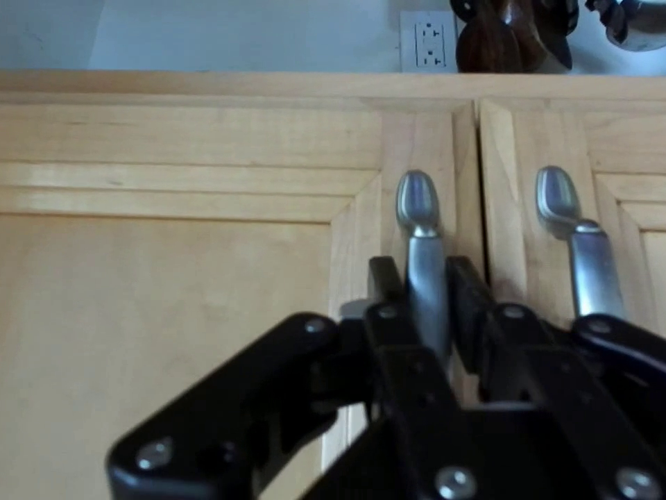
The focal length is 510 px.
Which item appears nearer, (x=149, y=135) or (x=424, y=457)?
(x=424, y=457)

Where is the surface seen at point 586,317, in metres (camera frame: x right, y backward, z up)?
(0.061, -0.124, -0.016)

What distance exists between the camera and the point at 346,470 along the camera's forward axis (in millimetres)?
82

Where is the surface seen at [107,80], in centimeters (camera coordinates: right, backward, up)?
(-10.8, -24.3, 8.1)

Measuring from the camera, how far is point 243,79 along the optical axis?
235mm

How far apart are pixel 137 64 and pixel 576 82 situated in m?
0.562

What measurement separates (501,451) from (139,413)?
13.5 centimetres

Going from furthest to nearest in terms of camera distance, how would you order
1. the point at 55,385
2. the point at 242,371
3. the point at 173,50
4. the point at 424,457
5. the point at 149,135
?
the point at 173,50, the point at 149,135, the point at 55,385, the point at 242,371, the point at 424,457

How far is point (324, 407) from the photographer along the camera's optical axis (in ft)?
0.401

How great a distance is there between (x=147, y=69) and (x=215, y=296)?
21.17 inches

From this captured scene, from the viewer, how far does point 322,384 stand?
0.393ft

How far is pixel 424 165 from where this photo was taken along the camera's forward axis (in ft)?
0.642

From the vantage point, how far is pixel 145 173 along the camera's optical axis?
199 millimetres

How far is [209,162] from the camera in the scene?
0.199 meters

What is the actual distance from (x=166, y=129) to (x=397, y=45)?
0.499m

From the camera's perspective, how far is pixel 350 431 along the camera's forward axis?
6.69 inches

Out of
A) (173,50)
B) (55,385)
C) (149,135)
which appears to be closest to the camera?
(55,385)

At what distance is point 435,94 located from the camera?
222 millimetres

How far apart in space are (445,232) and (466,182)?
25mm

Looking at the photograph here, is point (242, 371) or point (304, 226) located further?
point (304, 226)

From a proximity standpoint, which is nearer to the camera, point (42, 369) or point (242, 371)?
point (242, 371)

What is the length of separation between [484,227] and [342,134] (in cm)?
6.6

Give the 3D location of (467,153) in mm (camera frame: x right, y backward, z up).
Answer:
(53, -201, 38)
